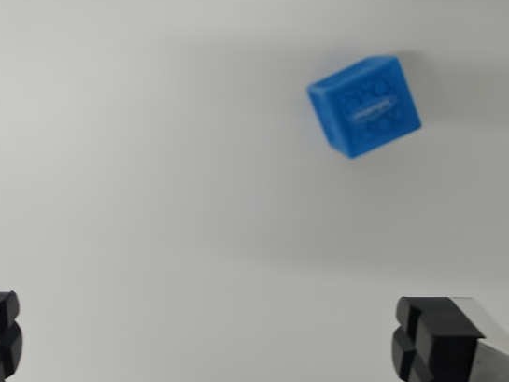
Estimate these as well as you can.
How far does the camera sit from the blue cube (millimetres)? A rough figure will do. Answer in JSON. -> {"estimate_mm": 331}
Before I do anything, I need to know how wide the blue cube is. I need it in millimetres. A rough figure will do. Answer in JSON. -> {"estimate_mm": 66}
